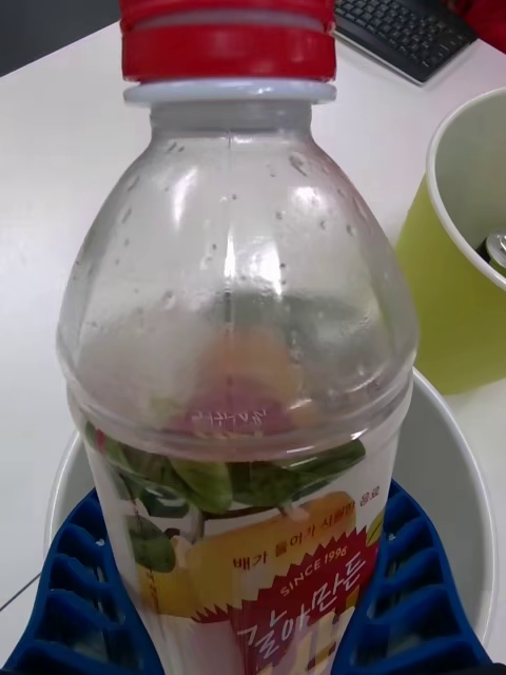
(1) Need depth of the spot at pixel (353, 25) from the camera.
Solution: 677 mm or so.
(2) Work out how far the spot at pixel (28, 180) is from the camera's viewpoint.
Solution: Roughly 477 mm.
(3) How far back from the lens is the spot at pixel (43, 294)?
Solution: It's roughly 416 mm from the lens.
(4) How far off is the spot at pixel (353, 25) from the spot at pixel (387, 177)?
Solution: About 320 mm, straight-line.
